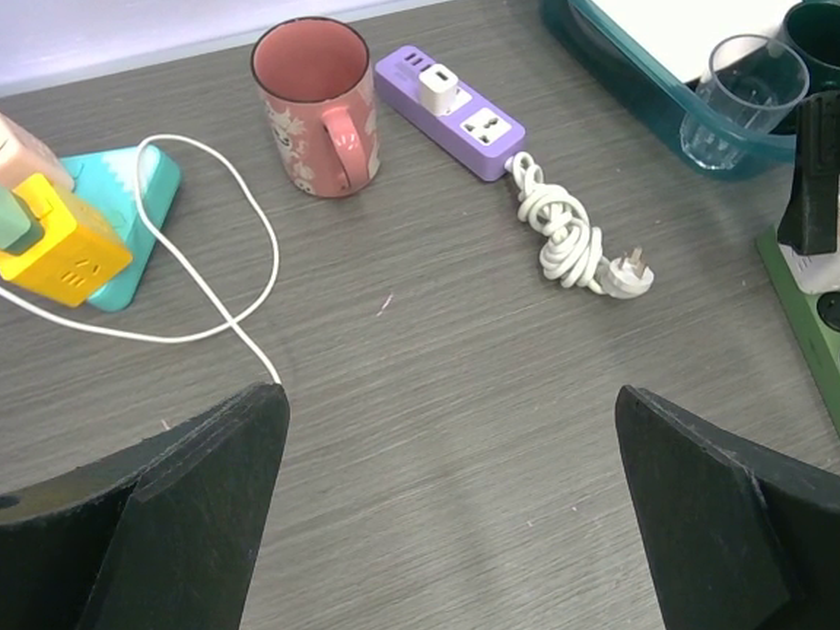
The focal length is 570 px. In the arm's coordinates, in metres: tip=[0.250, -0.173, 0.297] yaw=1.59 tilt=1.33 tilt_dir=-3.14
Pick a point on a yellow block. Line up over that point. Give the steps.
Yellow block: pixel (80, 253)
Spot straight below the gripper: (433, 531)
Error right in the image ≈ -0.247 m
Error up in the image ≈ 0.173 m
Image right, in the arm's axes = (cos(yaw), sin(yaw)) = (cos(1.59), sin(1.59)) = (-0.019, 1.000)
Image up, in the arm's axes = (-sin(yaw), cos(yaw)) = (-1.000, -0.019)
Move = error right * image right + error up * image up = -0.247 * (-0.019, 1.000) + 0.173 * (-1.000, -0.019) = (-0.168, -0.250) m
Target = tip + move = (0.250, -0.173) + (-0.168, -0.250) = (0.082, -0.423) m
Length of the move = sqrt((-0.168)^2 + (-0.250)^2) = 0.301 m
Lined up before the move (within 0.02 m)? 0.301 >= 0.02, so no
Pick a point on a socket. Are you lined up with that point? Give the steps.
Socket: pixel (496, 137)
Spot straight below the gripper: (433, 531)
Error right in the image ≈ 0.049 m
Error up in the image ≈ 0.317 m
Image right, in the arm's axes = (cos(yaw), sin(yaw)) = (cos(1.59), sin(1.59)) = (-0.019, 1.000)
Image up, in the arm's axes = (-sin(yaw), cos(yaw)) = (-1.000, -0.019)
Move = error right * image right + error up * image up = 0.049 * (-0.019, 1.000) + 0.317 * (-1.000, -0.019) = (-0.318, 0.043) m
Target = tip + move = (0.250, -0.173) + (-0.318, 0.043) = (-0.068, -0.130) m
Length of the move = sqrt((-0.318)^2 + 0.043^2) = 0.321 m
Lined up (within 0.02 m)? 0.321 >= 0.02, so no
